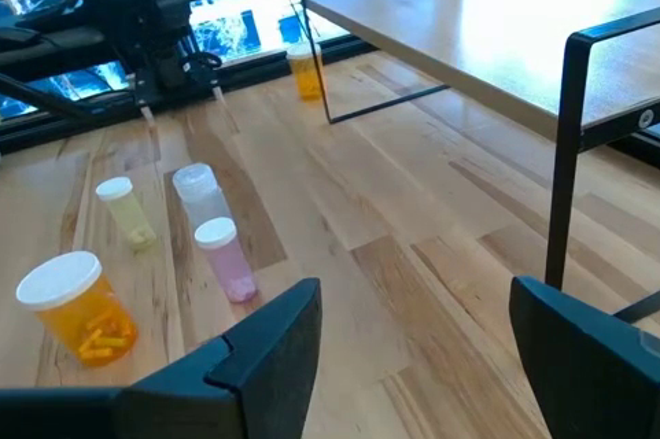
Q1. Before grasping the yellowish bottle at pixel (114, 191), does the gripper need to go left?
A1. yes

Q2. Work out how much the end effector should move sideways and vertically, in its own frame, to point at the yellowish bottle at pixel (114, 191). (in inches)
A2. 9.0 in to the left, 1.9 in down

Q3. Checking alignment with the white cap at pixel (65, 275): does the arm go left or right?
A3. left

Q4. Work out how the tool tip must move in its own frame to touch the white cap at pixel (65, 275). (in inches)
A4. 8.0 in to the left, 2.8 in down, 5.7 in forward

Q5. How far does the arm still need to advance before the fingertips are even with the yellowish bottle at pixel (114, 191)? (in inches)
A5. 9.9 in

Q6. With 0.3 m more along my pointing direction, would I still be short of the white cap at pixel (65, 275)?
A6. no

